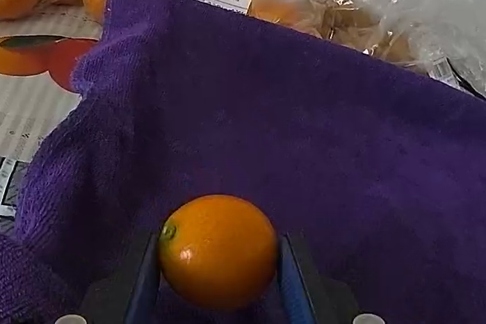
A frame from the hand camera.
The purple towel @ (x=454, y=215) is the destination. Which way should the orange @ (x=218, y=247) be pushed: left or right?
right
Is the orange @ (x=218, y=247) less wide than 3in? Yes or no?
Yes
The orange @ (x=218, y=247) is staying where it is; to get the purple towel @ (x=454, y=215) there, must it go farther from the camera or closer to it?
closer
